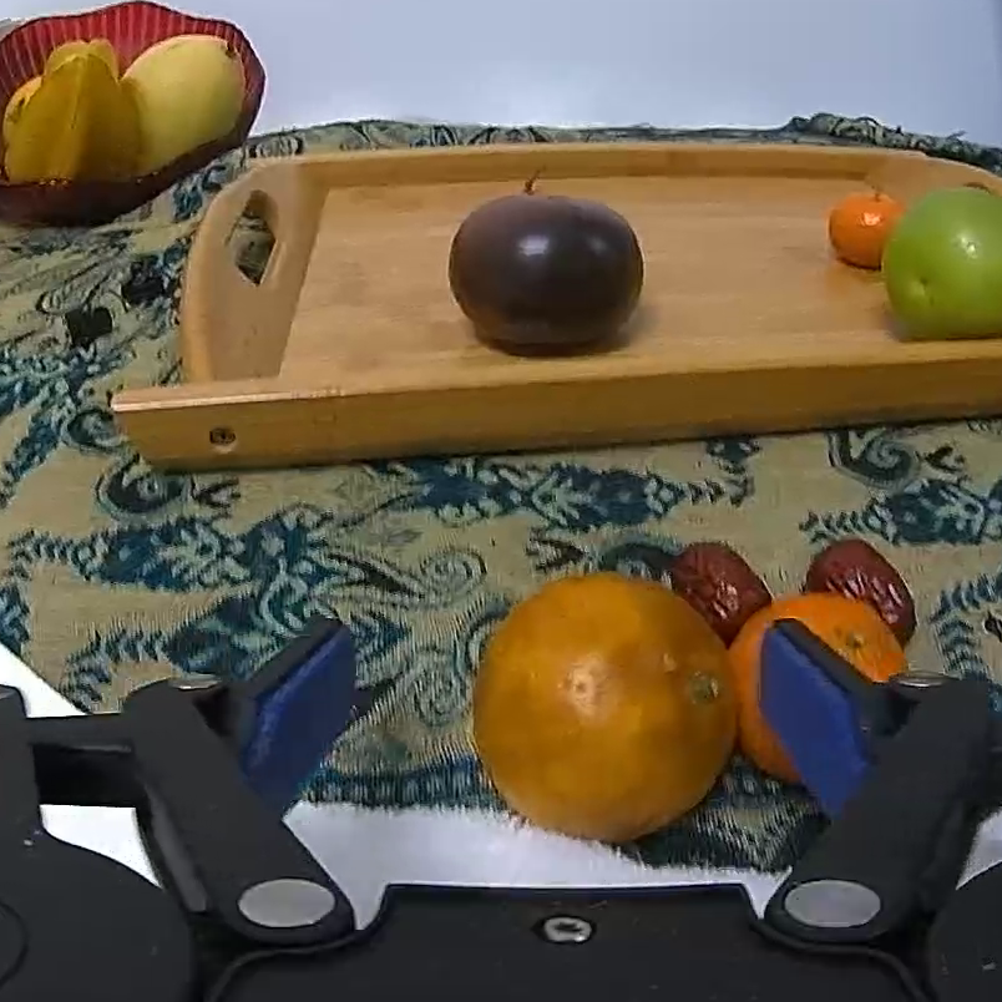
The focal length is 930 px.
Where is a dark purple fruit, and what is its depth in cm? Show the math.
Location: (546, 273)
Edges: (448, 259), (640, 294)
Span in pixels = sqrt((640 - 448)^2 + (294 - 259)^2) = 195 px
True span ≈ 6.4 cm
Distance = focal length * true span / span in pixels = 930 * 6.4 / 195 = 30.5 cm
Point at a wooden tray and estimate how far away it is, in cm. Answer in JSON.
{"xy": [694, 398], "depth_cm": 27.5}
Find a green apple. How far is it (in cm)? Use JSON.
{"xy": [963, 263], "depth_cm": 29.3}
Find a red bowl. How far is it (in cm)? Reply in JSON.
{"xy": [105, 200], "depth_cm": 49.0}
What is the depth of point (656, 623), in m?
0.168
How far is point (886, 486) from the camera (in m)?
0.270
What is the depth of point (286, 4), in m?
0.715
